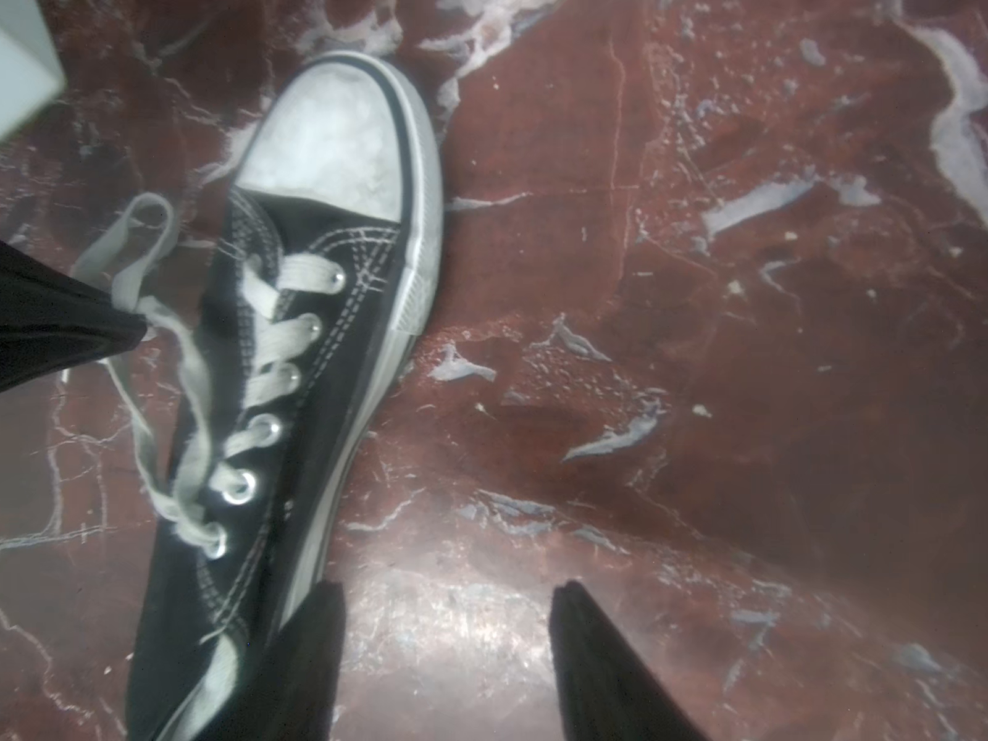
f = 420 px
> Camera view: the scuffed white toe cap @ x=325, y=152 left or right of the gripper? Answer in JSON.
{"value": "left"}
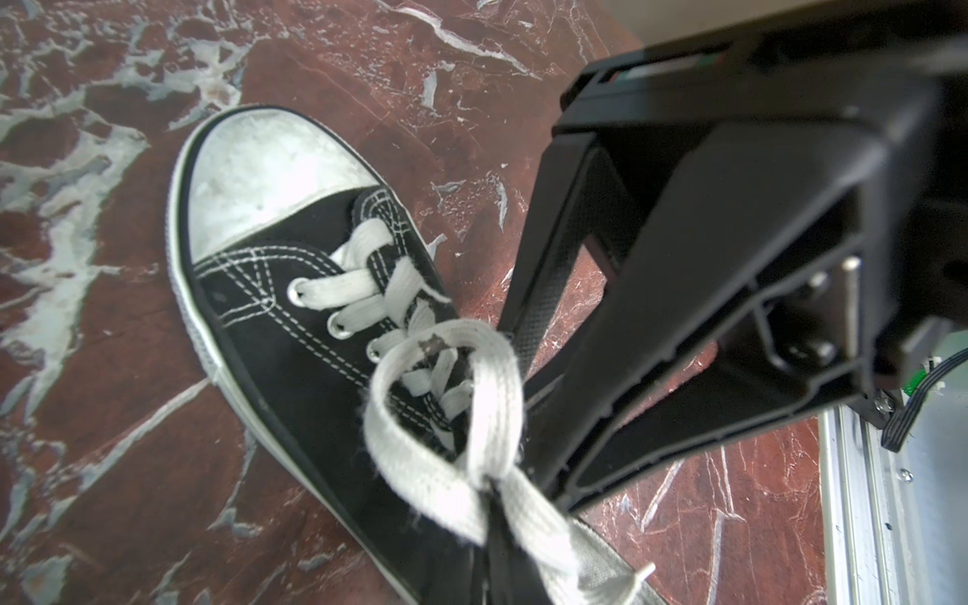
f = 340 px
> Camera view: the scuffed white toe cap @ x=270, y=162 left or right of the gripper? Answer in JSON.
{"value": "left"}
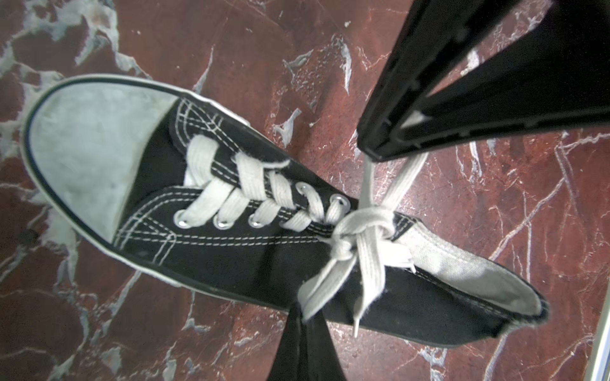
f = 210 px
> Camera view: the scuffed white toe cap @ x=94, y=123 left or right of the gripper? Answer in JSON.
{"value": "left"}
